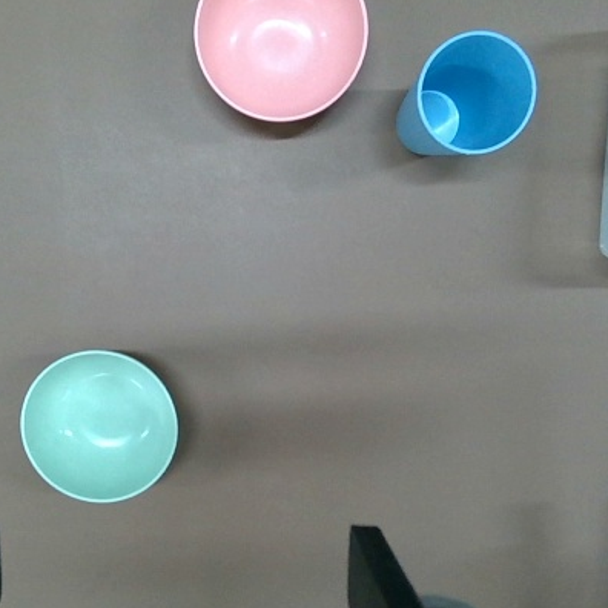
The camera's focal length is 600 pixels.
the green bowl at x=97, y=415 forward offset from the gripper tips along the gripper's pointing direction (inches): 15.1
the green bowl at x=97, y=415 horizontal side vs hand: left
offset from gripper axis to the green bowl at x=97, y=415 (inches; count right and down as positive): -3.9, 2.8
